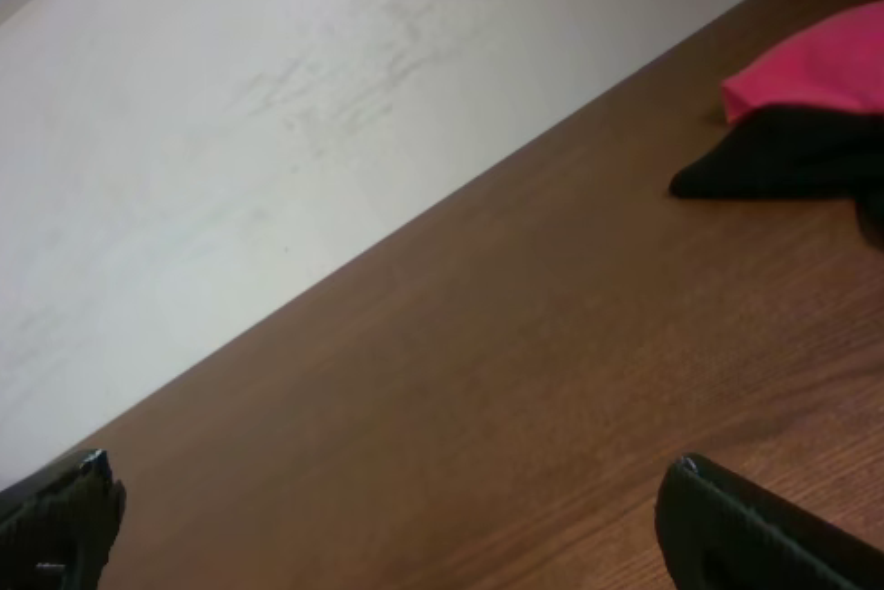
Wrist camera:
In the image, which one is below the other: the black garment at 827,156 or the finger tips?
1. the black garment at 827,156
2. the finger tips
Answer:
2. the finger tips
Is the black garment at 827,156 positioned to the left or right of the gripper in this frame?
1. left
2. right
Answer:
2. right
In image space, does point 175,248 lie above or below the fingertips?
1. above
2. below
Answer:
1. above
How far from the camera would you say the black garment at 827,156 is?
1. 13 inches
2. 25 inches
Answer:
1. 13 inches
